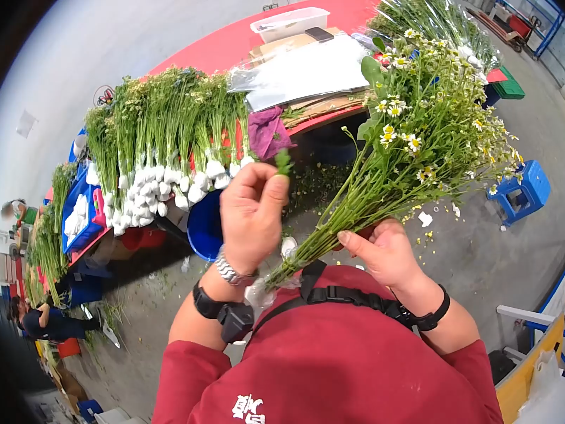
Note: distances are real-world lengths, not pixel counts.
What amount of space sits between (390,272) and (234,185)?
21.8 cm

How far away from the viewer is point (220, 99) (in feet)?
2.63

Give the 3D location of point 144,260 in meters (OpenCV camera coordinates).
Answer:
(-1.307, 0.432, 1.700)

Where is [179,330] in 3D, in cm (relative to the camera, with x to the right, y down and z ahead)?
(-16.5, 17.8, 27.3)

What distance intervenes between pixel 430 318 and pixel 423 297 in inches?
1.86

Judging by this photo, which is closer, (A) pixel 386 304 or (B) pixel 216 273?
(B) pixel 216 273

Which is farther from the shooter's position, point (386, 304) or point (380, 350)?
point (386, 304)

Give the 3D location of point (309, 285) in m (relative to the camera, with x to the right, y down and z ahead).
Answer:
(0.044, 0.122, 0.347)

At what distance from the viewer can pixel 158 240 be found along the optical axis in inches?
62.07

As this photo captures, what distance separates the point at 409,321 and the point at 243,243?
0.28 m

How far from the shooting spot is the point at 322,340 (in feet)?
0.80

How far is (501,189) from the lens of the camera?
3.818ft

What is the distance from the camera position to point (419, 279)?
24.1 cm

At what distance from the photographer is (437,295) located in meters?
0.24

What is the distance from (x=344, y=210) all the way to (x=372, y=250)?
6.3 centimetres

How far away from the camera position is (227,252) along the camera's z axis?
0.830ft

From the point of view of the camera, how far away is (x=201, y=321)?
0.26 meters

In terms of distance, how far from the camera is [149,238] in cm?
155.3

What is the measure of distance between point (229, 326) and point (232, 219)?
0.472 ft

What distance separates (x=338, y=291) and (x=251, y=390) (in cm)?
20.6
